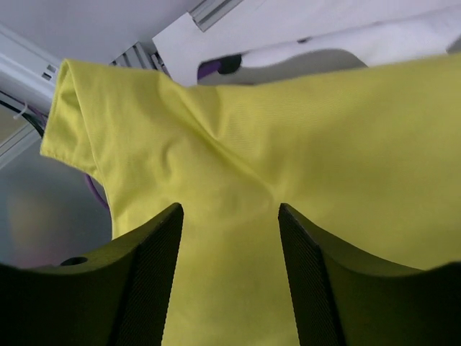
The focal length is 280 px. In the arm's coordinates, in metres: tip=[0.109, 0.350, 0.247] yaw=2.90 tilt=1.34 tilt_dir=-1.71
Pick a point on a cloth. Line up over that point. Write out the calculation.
Cloth: pixel (356, 147)
Spot straight below the gripper: (264, 230)
Gap right in the picture ~ 0.068 m
Gap up in the picture ~ 0.038 m
Picture right, in the arm's axes = (cos(yaw), sin(yaw)) = (cos(2.90), sin(2.90)) = (-0.971, 0.239)
Picture up, in the arm's axes = (-sin(yaw), cos(yaw)) = (-0.239, -0.971)
Move = gap right * picture right + gap up * picture up = 0.068 * (-0.971, 0.239) + 0.038 * (-0.239, -0.971) = (-0.075, -0.021) m
Target = tip + move = (0.109, 0.350) + (-0.075, -0.021) = (0.034, 0.329) m
Distance to move = sqrt((-0.075)**2 + (-0.021)**2) = 0.078 m
Already lined up (within 0.02 m)? 0.078 >= 0.02, so no
